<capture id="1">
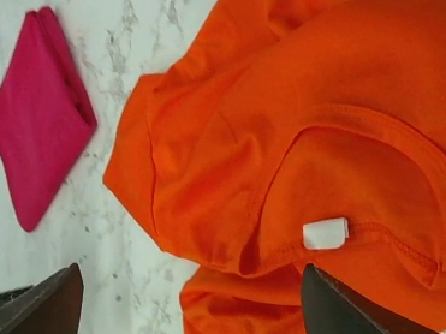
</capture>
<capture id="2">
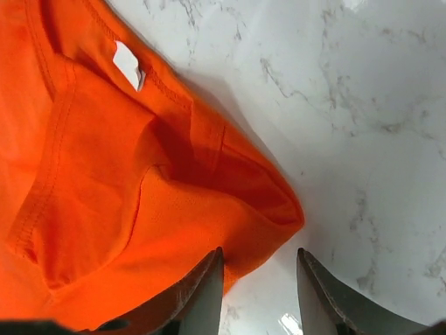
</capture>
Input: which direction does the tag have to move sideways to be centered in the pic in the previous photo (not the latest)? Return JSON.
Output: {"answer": "left"}
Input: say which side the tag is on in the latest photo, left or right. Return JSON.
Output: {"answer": "left"}
